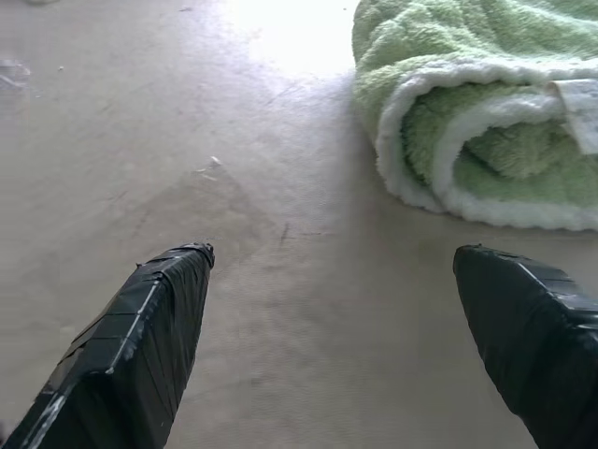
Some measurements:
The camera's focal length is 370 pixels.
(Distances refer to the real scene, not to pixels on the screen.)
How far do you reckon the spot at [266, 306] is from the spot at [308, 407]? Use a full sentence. Measured point to point, the spot at [266, 306] and the spot at [308, 407] are 30 millimetres apart.
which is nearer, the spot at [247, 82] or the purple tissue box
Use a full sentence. This photo doesn't show any purple tissue box.
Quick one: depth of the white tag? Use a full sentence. The depth at the white tag is 102 millimetres.
